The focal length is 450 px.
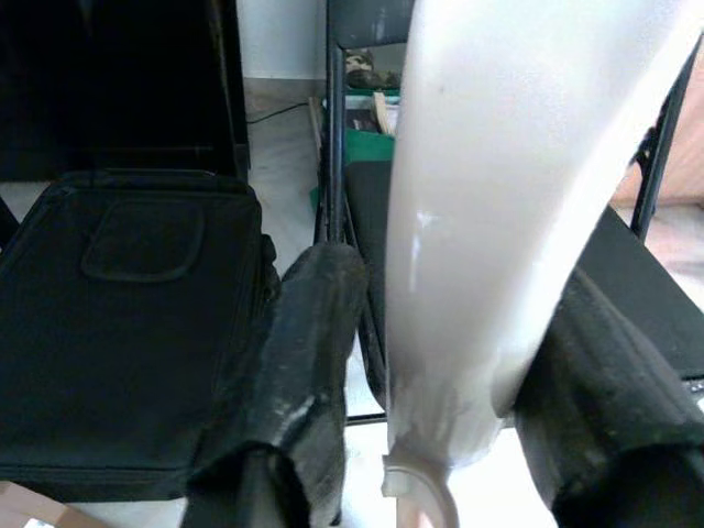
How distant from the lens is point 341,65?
44.9 cm

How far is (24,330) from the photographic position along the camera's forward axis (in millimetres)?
536

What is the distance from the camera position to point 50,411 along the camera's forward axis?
18.95 inches

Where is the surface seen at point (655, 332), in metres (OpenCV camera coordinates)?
(0.320, 0.078, 0.470)

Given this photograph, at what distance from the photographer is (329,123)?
19.03 inches

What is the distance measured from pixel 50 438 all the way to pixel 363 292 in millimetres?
533

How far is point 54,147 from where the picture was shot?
836 mm

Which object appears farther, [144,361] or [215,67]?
[215,67]

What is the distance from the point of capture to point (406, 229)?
63 mm

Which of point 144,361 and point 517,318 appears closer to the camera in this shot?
point 517,318

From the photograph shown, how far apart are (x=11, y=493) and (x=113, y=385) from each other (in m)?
0.25

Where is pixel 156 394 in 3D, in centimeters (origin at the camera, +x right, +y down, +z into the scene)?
(-22.7, 15.5, 50.9)

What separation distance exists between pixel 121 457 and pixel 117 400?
0.06 metres

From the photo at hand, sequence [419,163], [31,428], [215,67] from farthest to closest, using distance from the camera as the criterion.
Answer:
1. [215,67]
2. [31,428]
3. [419,163]

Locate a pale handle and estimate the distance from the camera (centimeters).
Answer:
(495, 220), 5.7 centimeters

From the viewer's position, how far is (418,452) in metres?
0.08

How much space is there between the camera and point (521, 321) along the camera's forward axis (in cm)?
6.1
